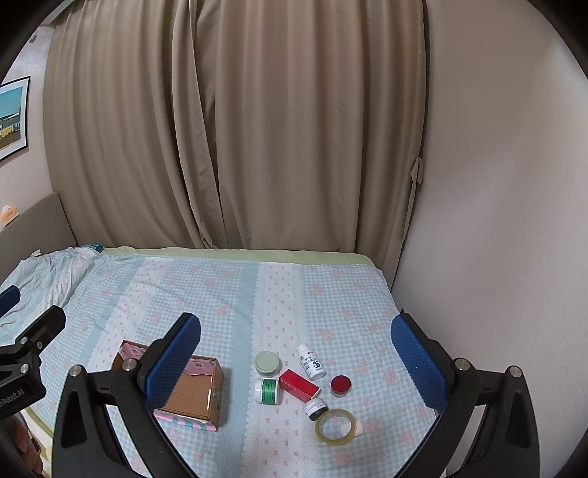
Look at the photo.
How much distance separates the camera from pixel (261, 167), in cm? Around 85.5 centimetres.
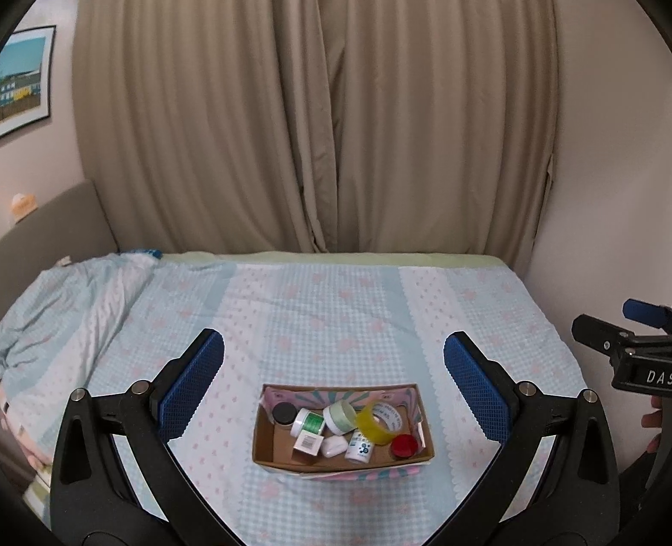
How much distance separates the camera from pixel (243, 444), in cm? Around 44.5 centimetres.
